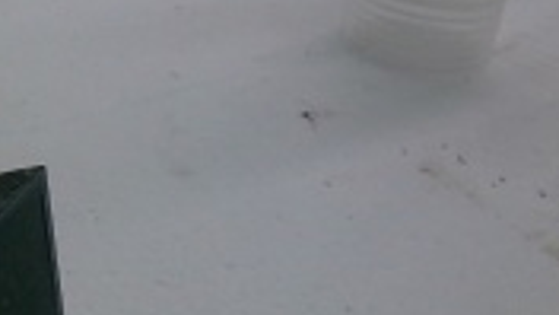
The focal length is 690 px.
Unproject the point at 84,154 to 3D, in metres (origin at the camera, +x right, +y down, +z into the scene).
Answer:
(-0.064, -0.001, 0.228)

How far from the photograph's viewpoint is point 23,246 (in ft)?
0.269

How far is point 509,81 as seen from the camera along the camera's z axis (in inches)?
12.40

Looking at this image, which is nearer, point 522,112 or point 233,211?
point 233,211

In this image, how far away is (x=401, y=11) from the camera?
0.962ft

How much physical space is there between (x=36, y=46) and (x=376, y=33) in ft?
0.476

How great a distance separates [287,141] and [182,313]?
0.093 meters

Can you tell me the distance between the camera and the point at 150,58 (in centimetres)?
29.3

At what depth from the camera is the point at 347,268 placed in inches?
7.62

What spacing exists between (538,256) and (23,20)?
23.7cm

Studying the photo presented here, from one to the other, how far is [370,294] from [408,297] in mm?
11

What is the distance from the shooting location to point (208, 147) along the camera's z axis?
9.44 inches

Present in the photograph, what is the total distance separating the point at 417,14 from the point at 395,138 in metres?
0.062

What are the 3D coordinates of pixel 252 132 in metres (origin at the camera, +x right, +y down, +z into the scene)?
(-0.010, -0.009, 0.251)

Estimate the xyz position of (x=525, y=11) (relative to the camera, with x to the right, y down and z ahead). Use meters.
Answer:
(0.142, -0.084, 0.400)

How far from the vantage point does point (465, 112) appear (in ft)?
0.929

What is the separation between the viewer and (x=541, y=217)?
8.88 inches

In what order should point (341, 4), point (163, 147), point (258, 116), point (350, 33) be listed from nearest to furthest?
point (163, 147) → point (258, 116) → point (350, 33) → point (341, 4)

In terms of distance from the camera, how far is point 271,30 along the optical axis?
1.097 feet

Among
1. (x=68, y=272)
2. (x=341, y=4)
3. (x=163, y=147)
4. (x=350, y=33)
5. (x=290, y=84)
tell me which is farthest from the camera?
(x=341, y=4)

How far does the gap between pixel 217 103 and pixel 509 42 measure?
0.564 ft

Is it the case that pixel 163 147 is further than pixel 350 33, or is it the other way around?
pixel 350 33

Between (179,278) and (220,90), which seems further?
(220,90)
